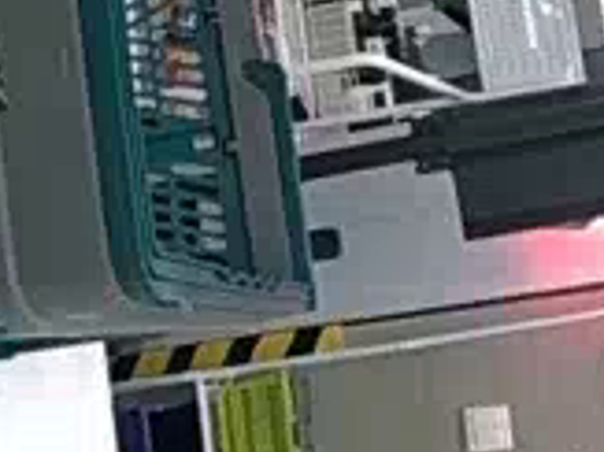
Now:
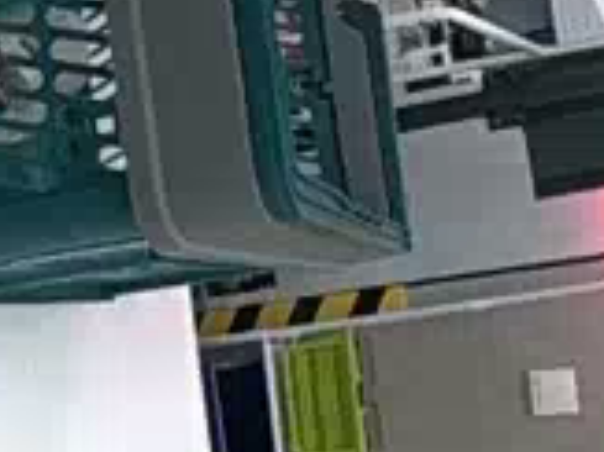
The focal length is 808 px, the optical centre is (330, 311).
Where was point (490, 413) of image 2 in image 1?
[427, 451]
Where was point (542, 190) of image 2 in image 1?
[471, 233]
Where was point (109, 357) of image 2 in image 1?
[10, 416]
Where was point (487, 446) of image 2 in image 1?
out of view
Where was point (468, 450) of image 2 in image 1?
out of view
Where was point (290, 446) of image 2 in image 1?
out of view
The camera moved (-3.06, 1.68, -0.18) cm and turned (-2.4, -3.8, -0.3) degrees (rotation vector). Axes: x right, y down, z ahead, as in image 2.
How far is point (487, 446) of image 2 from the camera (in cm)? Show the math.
Match in image 1: out of view, so can't triangulate
Depth ≈ 225.9 cm
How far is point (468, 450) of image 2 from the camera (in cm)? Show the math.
Match in image 1: out of view, so can't triangulate
Depth ≈ 227.1 cm
